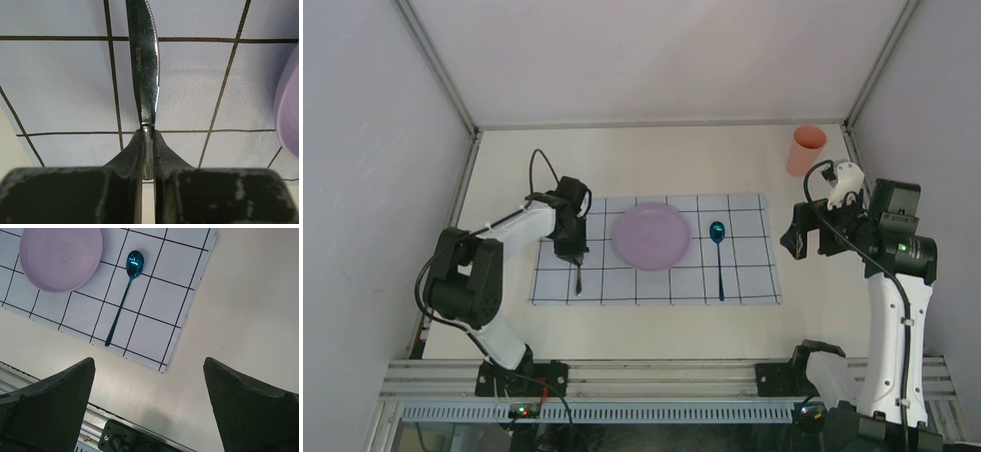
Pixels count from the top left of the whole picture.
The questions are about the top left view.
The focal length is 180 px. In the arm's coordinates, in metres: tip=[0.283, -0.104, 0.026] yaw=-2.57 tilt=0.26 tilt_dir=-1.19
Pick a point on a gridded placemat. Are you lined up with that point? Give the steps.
Gridded placemat: pixel (61, 84)
Spot straight below the gripper: (148, 134)
Error right in the image ≈ -0.062 m
Error up in the image ≈ 0.042 m
Image right, in the arm's axes = (cos(yaw), sin(yaw)) = (cos(-2.57), sin(-2.57)) = (-0.841, -0.541)
Image up, in the arm's axes = (-sin(yaw), cos(yaw)) = (0.541, -0.841)
Move = error right * image right + error up * image up = -0.062 * (-0.841, -0.541) + 0.042 * (0.541, -0.841) = (0.075, -0.002) m
Target = tip + move = (0.283, -0.104) + (0.075, -0.002) = (0.358, -0.106) m
Length of the move = sqrt(0.075^2 + (-0.002)^2) = 0.075 m
Lined up (within 0.02 m)? 0.075 >= 0.02, so no
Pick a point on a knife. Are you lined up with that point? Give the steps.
Knife: pixel (146, 70)
Spot straight below the gripper: (148, 134)
Error right in the image ≈ 0.000 m
Error up in the image ≈ 0.059 m
Image right, in the arm's axes = (cos(yaw), sin(yaw)) = (cos(-2.57), sin(-2.57)) = (-0.841, -0.541)
Image up, in the arm's axes = (-sin(yaw), cos(yaw)) = (0.541, -0.841)
Move = error right * image right + error up * image up = 0.000 * (-0.841, -0.541) + 0.059 * (0.541, -0.841) = (0.032, -0.050) m
Target = tip + move = (0.283, -0.104) + (0.032, -0.050) = (0.315, -0.154) m
Length of the move = sqrt(0.032^2 + (-0.050)^2) = 0.059 m
Lined up (within 0.02 m)? 0.059 >= 0.02, so no
